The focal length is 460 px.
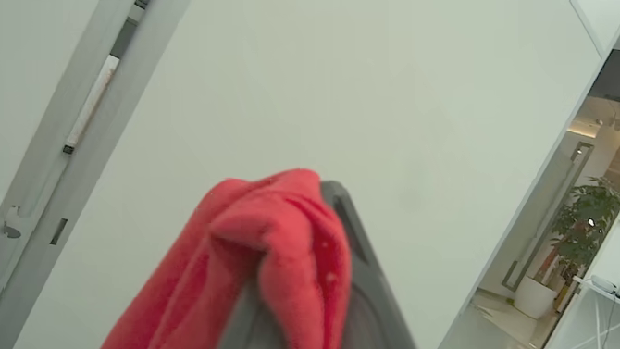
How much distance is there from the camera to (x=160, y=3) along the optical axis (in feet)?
1.680

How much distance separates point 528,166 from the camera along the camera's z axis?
1108 mm

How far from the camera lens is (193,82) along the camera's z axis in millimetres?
569

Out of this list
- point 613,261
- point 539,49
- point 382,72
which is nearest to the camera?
point 382,72

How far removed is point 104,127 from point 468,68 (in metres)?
0.647

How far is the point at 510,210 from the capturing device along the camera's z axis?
113.6cm

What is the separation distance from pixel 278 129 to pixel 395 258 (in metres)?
0.426

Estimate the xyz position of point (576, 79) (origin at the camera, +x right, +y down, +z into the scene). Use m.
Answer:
(0.645, -0.231, 1.091)

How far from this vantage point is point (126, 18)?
49.9cm

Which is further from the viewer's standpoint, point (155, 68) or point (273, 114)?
point (273, 114)

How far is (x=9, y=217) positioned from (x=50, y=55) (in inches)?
7.60

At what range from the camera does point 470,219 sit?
105.1 centimetres

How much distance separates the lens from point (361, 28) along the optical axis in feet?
2.218

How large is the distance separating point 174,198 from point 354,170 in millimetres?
312

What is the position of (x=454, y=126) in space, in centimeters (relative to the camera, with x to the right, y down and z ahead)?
(28.4, -9.5, 89.1)

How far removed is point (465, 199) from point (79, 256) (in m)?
0.769

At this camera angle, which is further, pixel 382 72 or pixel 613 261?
pixel 613 261

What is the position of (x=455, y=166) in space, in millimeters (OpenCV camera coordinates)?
(300, -18, 941)

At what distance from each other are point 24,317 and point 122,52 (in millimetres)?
356

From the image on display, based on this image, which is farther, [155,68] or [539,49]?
[539,49]

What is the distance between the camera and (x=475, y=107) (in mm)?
906

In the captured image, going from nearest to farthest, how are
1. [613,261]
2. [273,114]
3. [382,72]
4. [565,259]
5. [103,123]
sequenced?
[103,123]
[273,114]
[382,72]
[613,261]
[565,259]

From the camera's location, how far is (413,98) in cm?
79.6
